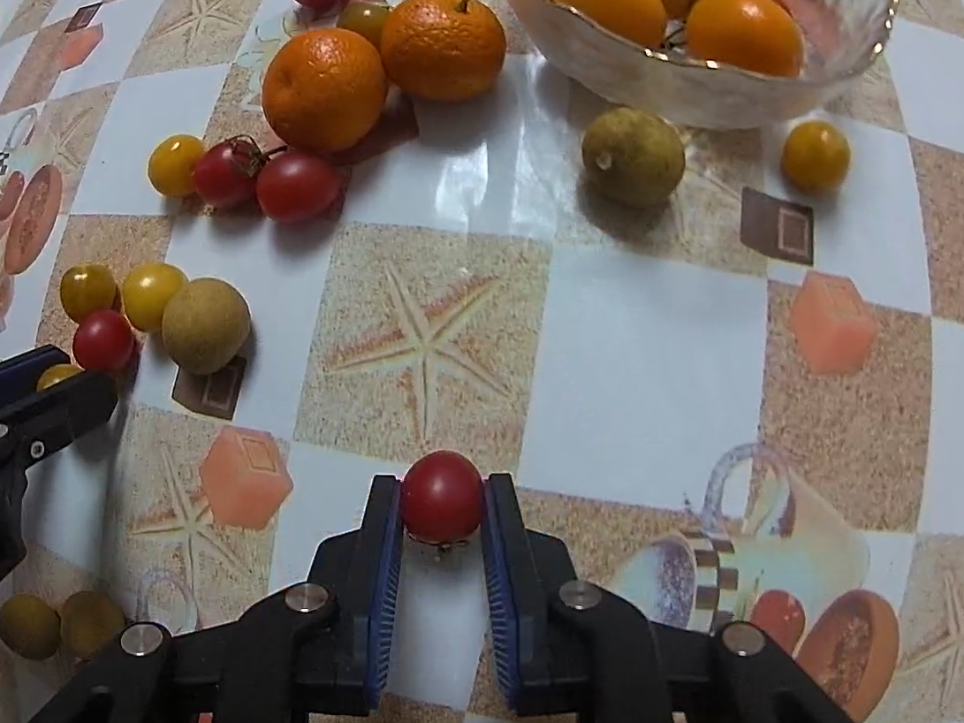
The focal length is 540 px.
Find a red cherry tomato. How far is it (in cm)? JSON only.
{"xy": [442, 492], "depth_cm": 10.8}
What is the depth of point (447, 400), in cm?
14.2
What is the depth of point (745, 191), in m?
0.135
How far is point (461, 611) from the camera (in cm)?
13.2
